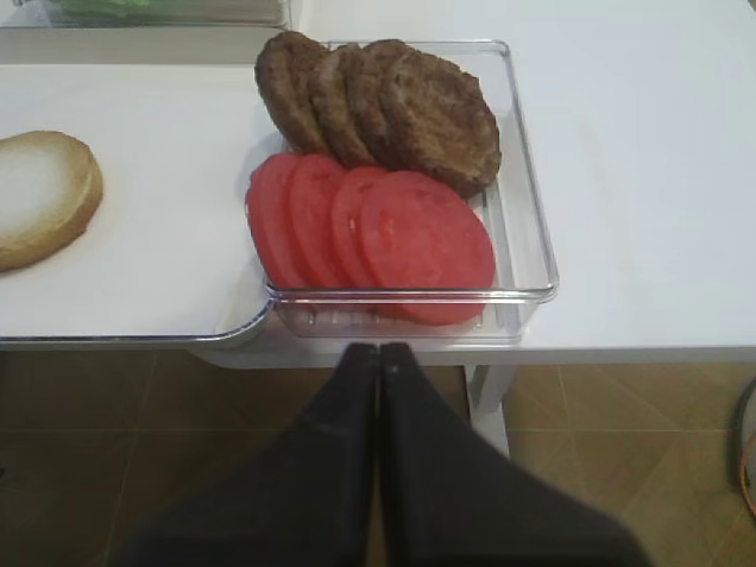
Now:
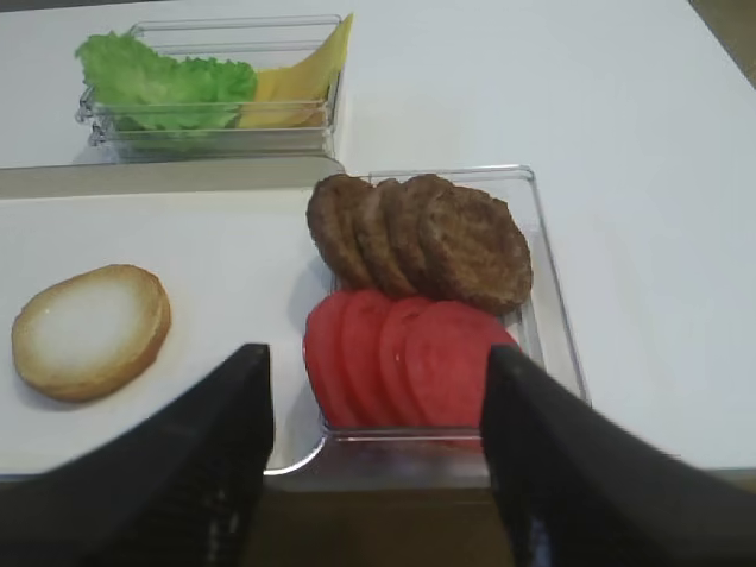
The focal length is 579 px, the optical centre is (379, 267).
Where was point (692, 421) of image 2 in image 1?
[656, 303]
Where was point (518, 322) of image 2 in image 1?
[483, 206]
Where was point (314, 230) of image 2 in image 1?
[263, 85]
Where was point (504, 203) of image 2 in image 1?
[475, 79]
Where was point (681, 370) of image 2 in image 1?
[648, 255]
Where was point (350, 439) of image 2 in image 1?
[297, 301]
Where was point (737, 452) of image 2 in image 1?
[701, 333]
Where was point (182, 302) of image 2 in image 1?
[117, 175]
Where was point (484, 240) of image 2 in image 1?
[451, 115]
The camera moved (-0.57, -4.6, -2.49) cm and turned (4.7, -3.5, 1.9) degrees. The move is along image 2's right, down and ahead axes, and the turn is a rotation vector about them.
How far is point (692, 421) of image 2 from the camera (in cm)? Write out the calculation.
Match in image 1: (656, 303)
Lens distortion: small
Corrected for the turn = (656, 303) rotated by (-4.7, 3.5, -1.9) degrees = (705, 343)
Disparity in y = 343 - 421 = -78 px
Pixels from centre = 343 - 267 = 76 px
Depth = (focal length * move down - pixels from centre * move ahead) / disparity = (579 * (-4.6) - 76 * (-2.49)) / (-78) = (-2663.4 - (-189.24)) / (-78) = -2474.16 / (-78) = 31.7 cm
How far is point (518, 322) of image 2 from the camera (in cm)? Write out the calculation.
Match in image 1: (483, 206)
Lens distortion: small
Corrected for the turn = (483, 206) rotated by (-4.7, 3.5, -1.9) degrees = (518, 249)
Disparity in y = 249 - 322 = -73 px
Pixels from centre = 249 - 267 = -18 px
Depth = (focal length * move down - pixels from centre * move ahead) / disparity = (579 * (-4.6) - (-18) * (-2.49)) / (-73) = (-2663.4 - 44.82) / (-73) = -2708.22 / (-73) = 37.1 cm
